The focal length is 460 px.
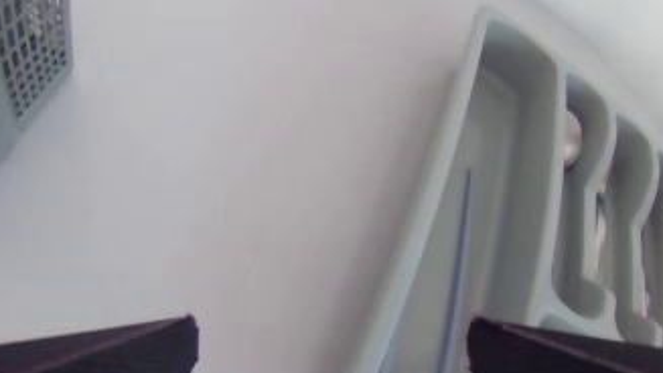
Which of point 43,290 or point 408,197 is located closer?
point 43,290

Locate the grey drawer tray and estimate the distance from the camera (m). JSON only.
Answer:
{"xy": [522, 274], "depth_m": 0.254}

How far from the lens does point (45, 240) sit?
20.2 centimetres

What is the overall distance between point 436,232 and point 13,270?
0.250 m

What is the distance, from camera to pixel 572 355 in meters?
0.061

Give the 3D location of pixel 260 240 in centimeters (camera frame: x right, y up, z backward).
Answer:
(-3.8, -2.9, -24.7)

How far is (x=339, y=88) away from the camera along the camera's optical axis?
0.325 metres

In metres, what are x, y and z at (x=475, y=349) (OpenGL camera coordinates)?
(0.032, -0.036, -0.095)

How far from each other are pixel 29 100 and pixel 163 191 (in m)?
0.096

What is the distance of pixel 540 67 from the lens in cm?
36.1

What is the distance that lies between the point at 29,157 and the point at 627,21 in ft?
2.319

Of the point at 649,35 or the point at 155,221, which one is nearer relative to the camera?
the point at 155,221

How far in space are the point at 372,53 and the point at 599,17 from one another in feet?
1.376

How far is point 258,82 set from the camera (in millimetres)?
301

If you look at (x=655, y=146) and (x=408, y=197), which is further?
(x=655, y=146)

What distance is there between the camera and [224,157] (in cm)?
26.4

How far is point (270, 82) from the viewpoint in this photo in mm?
305

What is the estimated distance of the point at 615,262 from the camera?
335 mm
